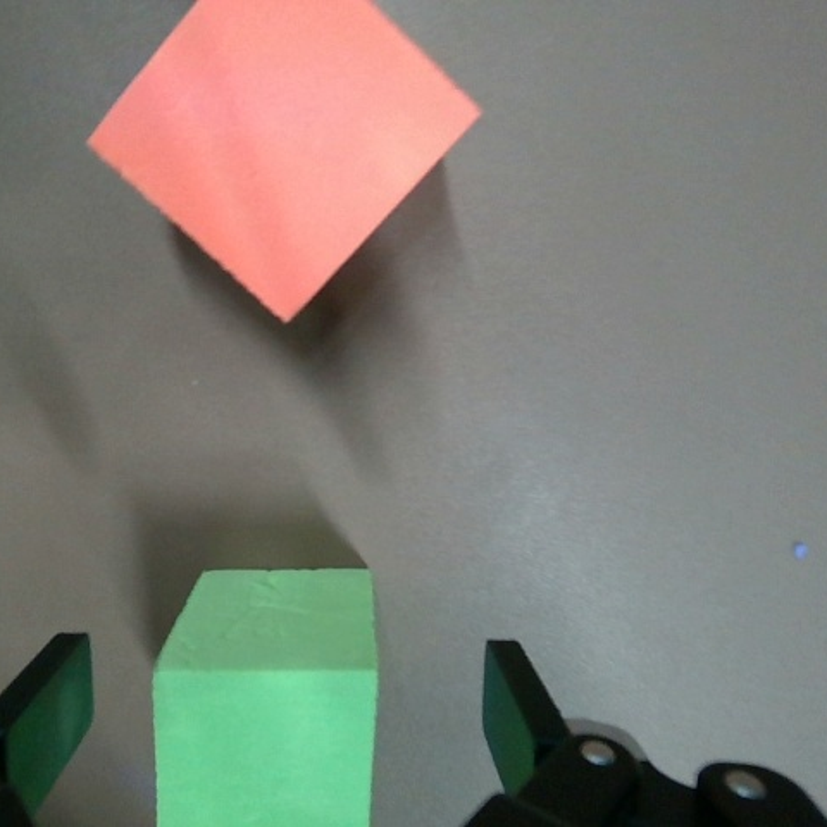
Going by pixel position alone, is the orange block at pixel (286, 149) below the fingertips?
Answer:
no
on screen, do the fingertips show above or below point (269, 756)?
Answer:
above
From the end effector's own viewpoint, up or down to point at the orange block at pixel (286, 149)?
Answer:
up
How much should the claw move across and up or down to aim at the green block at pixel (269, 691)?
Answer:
0.6cm left, then 0.8cm down
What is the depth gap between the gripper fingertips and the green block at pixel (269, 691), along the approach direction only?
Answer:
0.7cm
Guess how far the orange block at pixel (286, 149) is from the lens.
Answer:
14.4cm
